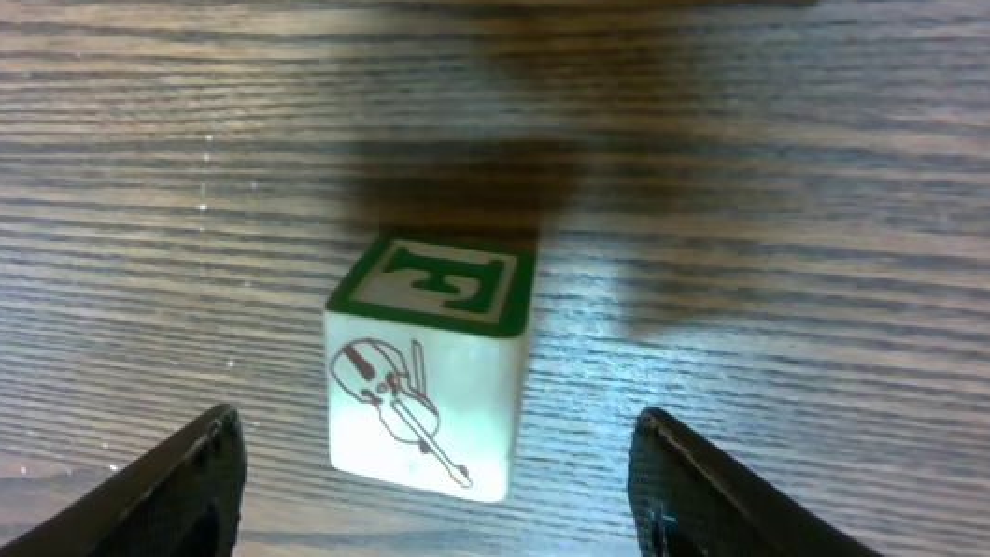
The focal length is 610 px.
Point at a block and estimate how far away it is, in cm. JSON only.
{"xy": [428, 305], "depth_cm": 9.0}
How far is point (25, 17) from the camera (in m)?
0.12
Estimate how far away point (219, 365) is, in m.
0.14
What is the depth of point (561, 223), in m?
0.11
